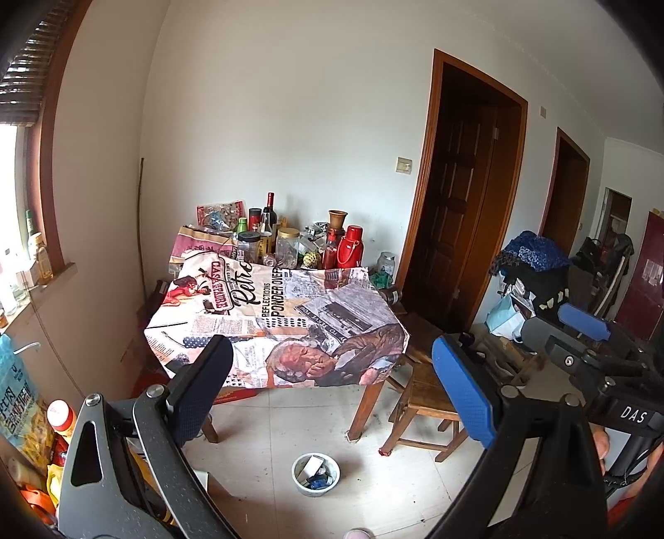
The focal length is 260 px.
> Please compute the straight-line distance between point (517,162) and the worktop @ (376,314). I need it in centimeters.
160.1
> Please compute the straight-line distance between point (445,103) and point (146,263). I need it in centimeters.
271.0
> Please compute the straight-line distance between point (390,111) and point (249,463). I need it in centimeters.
185.9
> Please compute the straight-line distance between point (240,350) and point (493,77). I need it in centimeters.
205.1
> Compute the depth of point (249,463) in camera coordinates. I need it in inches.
33.5
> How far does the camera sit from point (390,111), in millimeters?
1142
